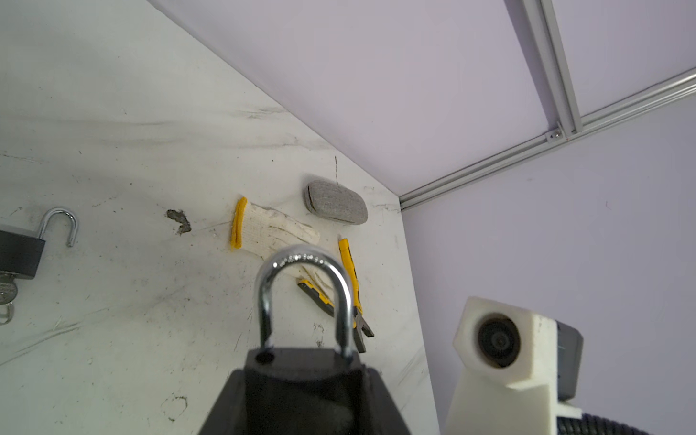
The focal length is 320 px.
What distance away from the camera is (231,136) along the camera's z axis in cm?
44.0

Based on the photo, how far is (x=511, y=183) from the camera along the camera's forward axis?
78.7 centimetres

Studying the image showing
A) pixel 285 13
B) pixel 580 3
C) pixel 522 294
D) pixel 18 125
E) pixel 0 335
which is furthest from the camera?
pixel 522 294

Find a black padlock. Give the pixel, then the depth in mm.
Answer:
[302, 370], 86 mm

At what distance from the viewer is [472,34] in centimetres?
53.2

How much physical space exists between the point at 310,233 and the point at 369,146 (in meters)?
0.302

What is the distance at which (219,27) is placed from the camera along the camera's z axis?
461 millimetres

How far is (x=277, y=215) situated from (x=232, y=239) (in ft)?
0.277

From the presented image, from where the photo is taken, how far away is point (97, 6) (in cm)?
32.7

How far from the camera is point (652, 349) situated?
23.43 inches

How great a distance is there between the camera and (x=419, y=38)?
527 mm

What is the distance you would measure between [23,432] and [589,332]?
0.784 meters

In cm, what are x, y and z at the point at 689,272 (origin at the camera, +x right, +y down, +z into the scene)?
(53.5, 8.0, 59.5)

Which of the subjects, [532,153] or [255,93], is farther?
[532,153]

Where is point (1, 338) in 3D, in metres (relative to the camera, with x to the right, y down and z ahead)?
(-0.241, 0.079, 0.197)

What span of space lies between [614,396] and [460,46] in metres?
0.597

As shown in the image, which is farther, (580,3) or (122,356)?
(580,3)

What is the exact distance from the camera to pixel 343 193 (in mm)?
576
